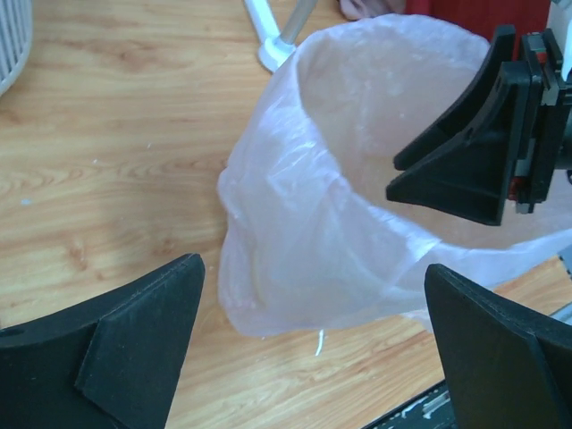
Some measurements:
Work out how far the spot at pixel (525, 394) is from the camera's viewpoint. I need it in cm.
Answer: About 7.4 centimetres.
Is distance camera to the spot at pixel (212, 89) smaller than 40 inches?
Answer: Yep.
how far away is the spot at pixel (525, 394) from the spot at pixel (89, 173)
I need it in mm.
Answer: About 479 millimetres.
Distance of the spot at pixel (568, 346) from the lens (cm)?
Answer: About 6.7 centimetres.
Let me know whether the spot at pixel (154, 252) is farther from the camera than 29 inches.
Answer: Nope.
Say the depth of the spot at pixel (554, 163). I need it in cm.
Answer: About 20.6 centimetres.
